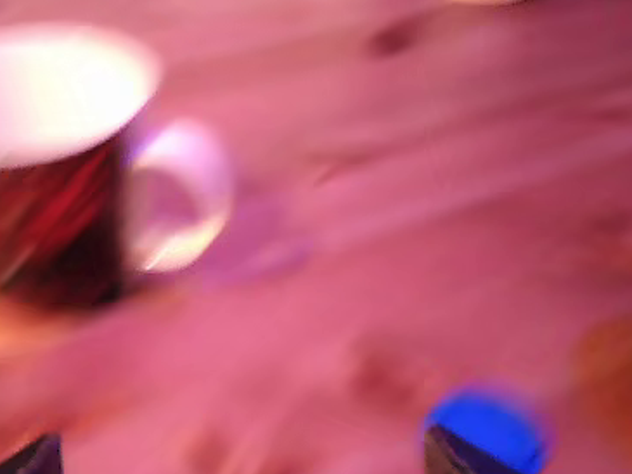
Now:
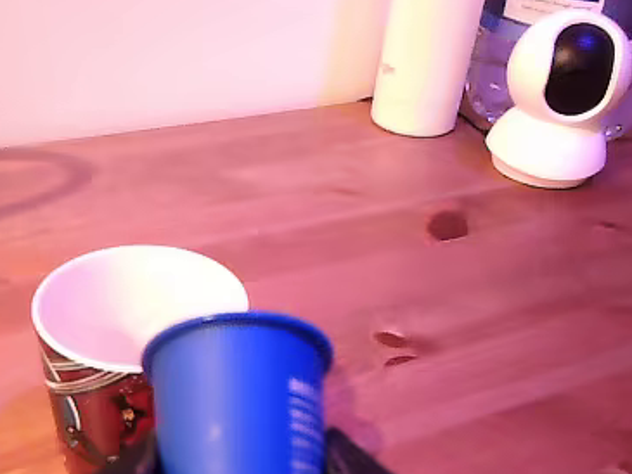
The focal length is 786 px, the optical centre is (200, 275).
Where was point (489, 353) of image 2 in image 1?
[430, 161]
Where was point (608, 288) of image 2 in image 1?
[555, 93]
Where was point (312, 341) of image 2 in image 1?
moved
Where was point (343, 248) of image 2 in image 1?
[276, 69]
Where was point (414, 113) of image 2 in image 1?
out of view
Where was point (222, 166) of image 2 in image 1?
out of view
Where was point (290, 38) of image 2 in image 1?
out of view
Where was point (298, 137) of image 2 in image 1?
out of view
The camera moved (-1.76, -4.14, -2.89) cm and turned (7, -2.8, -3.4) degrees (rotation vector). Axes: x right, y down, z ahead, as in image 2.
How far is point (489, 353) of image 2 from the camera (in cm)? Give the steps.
Same point in image 1: (430, 161)
Lens distortion: small
Without the rotation = (430, 161) rotated by (-7, 2.8, 3.4) degrees = (474, 272)
Parallax in y = 272 - 353 = -81 px
Pixels from centre = 272 - 275 = -3 px
Depth = (focal length × move down - pixels from centre × move ahead) / parallax = (786 × (-4.14) - (-3) × (-2.89)) / (-81) = (-3254.04 - 8.67) / (-81) = -3262.71 / (-81) = 40.3 cm
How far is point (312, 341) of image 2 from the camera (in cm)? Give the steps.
Same point in image 1: it moved, so can't triangulate
Depth ≈ 12.3 cm
